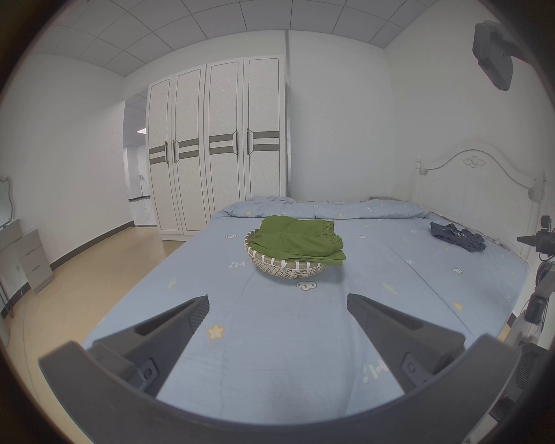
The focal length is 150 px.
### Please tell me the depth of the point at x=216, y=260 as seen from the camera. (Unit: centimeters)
Maybe 48.5 centimeters.

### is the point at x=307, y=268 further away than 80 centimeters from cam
no

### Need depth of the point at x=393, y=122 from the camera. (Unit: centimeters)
The depth is 155.6 centimeters.

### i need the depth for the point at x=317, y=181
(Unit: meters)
Approximately 1.887 meters.

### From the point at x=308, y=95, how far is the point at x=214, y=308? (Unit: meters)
Approximately 2.242 meters.

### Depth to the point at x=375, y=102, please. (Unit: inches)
The depth is 58.4 inches.

